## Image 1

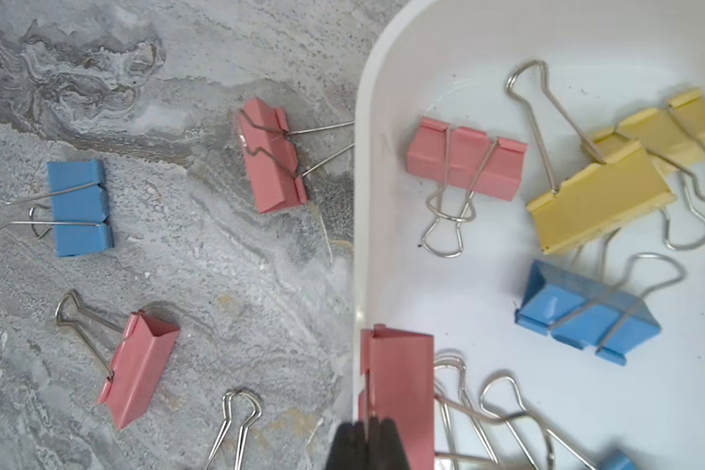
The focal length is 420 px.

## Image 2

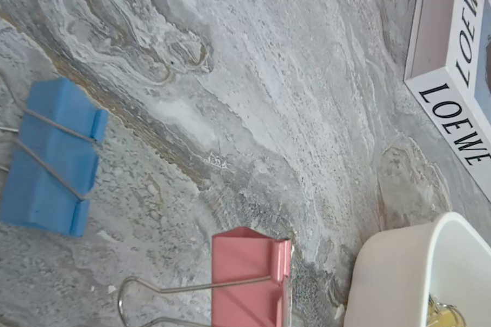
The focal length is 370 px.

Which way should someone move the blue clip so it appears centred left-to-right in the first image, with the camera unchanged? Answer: right
